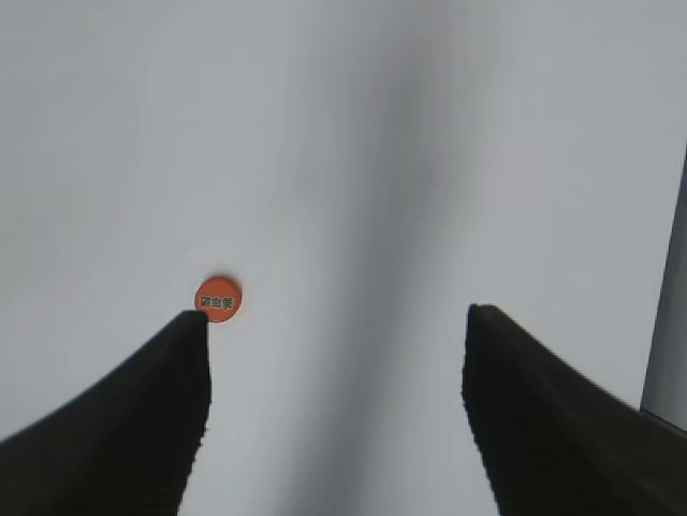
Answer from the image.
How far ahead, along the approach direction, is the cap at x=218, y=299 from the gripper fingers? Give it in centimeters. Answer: 21.0 centimeters.
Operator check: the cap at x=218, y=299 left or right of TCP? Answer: Left.
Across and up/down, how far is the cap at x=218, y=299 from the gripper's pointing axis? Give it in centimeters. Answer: Left: 7.9 centimeters, down: 11.1 centimeters.
